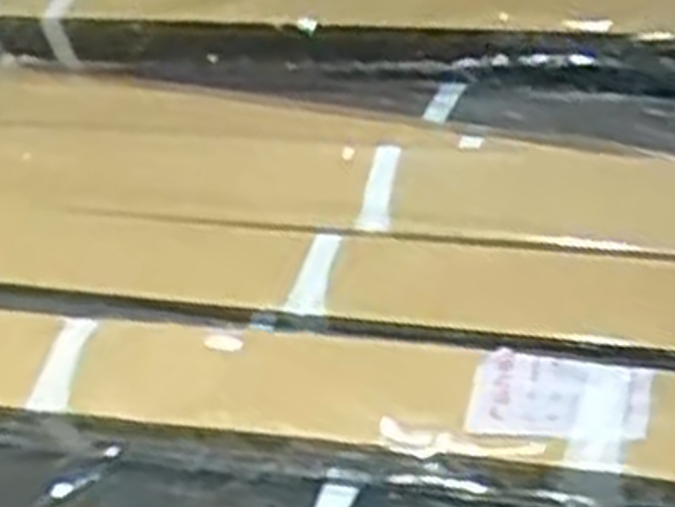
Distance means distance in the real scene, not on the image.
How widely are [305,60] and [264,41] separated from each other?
0.04 metres

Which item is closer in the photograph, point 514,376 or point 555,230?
point 514,376

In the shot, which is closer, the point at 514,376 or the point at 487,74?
the point at 514,376

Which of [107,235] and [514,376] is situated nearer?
[514,376]

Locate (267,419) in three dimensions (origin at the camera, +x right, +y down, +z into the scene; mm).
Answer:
(-41, 101, 804)

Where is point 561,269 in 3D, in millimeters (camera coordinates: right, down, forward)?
(153, 11, 878)

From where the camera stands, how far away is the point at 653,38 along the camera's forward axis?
969 millimetres

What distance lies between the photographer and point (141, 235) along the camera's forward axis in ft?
3.29

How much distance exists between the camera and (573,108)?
3.341 feet

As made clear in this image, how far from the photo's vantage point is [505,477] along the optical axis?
73.8 centimetres

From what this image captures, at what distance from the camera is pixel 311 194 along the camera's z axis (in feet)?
3.15

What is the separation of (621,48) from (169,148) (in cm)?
36.0

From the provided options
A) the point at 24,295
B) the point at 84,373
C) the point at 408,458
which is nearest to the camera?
the point at 408,458

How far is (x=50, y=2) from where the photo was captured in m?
1.19

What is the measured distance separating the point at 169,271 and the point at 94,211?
9.7cm

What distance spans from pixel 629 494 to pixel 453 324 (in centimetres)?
19.8

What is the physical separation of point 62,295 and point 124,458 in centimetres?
19.1

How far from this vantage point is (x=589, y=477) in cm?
72.4

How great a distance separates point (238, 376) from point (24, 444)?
0.16 meters

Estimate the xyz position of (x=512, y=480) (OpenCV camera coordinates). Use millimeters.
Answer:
(100, 130, 738)

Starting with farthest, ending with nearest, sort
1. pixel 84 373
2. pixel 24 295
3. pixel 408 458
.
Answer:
pixel 24 295 → pixel 84 373 → pixel 408 458

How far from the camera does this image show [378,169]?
3.106 ft

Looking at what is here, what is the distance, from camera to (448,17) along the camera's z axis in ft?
3.40
